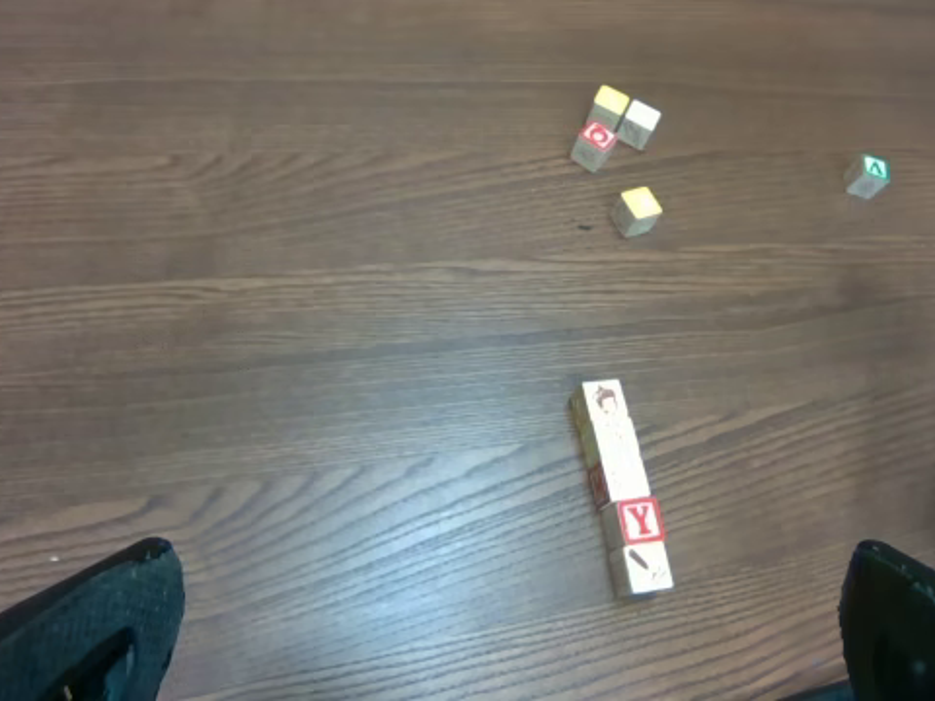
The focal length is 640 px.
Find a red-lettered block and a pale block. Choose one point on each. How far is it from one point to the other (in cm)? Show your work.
Red-lettered block: at (632, 522), depth ≈ 43.0 cm
Pale block: at (641, 571), depth ≈ 41.8 cm
Difference across the image ≈ 2.9 cm
Depth difference = 43.0 − 41.8 = 1.2 cm
Total distance = √(difference across the image² + depth difference²) = √(2.9² + 1.2²) = 3.1 cm
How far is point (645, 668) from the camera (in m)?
0.421
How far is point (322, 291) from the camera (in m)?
0.489
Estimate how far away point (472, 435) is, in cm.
46.5
